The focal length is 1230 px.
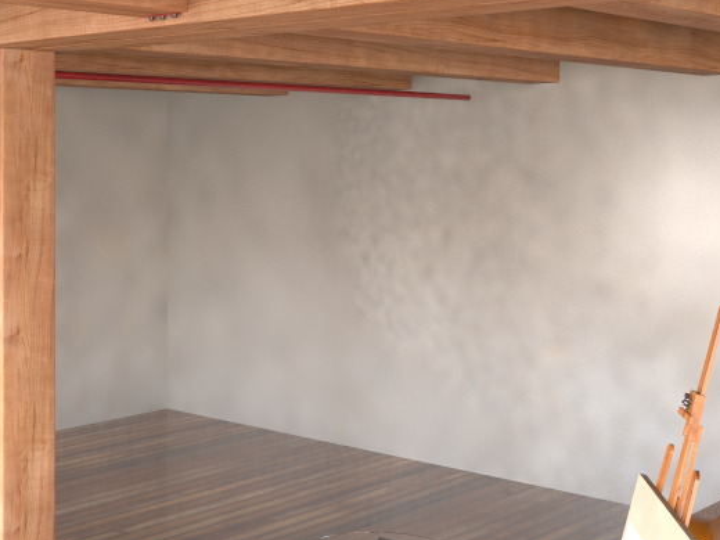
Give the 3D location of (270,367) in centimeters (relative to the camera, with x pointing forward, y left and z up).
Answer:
(1164, 83, -90)

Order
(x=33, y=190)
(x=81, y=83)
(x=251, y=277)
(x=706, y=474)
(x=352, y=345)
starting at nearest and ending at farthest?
1. (x=33, y=190)
2. (x=706, y=474)
3. (x=81, y=83)
4. (x=352, y=345)
5. (x=251, y=277)

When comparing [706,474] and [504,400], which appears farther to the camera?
[504,400]

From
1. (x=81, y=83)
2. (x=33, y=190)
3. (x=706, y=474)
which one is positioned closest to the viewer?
(x=33, y=190)

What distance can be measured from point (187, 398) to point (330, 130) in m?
3.28

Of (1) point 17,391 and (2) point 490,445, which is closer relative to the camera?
(1) point 17,391

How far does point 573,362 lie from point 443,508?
147cm

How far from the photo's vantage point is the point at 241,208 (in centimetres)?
1176

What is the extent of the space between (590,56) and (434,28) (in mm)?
1428

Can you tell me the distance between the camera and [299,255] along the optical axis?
11.3 meters

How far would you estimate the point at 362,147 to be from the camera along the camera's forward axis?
10.7 m

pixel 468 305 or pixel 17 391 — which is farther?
pixel 468 305

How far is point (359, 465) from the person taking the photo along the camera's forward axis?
34.0ft

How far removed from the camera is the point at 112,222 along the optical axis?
12.0m

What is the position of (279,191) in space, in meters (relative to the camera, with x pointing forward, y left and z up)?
(11.40, 0.75, 0.73)

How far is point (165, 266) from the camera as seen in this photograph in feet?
41.1

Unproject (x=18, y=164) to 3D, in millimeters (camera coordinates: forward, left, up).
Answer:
(5817, 1619, 504)

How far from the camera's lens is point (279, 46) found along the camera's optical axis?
7038 mm

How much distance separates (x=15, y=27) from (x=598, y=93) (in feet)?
16.2

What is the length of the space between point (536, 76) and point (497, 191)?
1108mm

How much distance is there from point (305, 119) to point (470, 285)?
91.4 inches

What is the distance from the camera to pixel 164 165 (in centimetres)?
1241

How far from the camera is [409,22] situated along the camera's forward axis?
5625 millimetres
